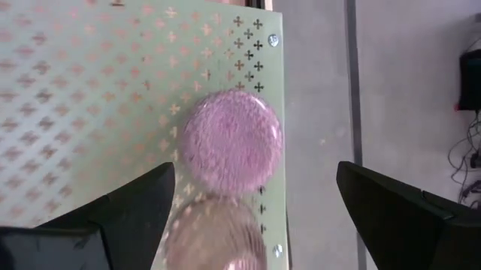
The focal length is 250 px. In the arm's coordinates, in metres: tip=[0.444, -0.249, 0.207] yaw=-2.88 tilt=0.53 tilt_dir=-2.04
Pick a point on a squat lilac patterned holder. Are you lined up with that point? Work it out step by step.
Squat lilac patterned holder: at (233, 145)
Spot straight below the gripper: (235, 168)
Offset right in the picture ≈ -0.002 m
Offset up in the picture ≈ 0.013 m
Picture right, in the arm's axes = (cos(yaw), sin(yaw)) = (cos(-2.88), sin(-2.88)) = (-0.966, -0.259)
Picture up, in the arm's axes = (-sin(yaw), cos(yaw)) = (0.259, -0.966)
Move = offset right · picture right + offset up · picture up = -0.002 · (-0.966, -0.259) + 0.013 · (0.259, -0.966) = (0.005, -0.012) m
Target = tip + move = (0.444, -0.249) + (0.005, -0.012) = (0.449, -0.261) m
Length of the move = √(0.005² + (-0.012)²) = 0.013 m
Lined up (within 0.02 m)? 0.013 < 0.02, so yes
